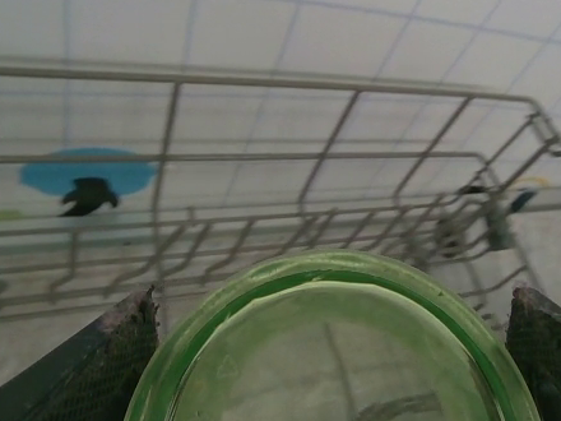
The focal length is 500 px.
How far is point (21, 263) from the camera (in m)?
0.337
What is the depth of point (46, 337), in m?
0.308
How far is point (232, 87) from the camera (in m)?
0.337
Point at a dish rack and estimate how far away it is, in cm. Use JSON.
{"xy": [0, 269], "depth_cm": 31.2}
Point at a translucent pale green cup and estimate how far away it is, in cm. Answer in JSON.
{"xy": [323, 350], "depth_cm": 9.9}
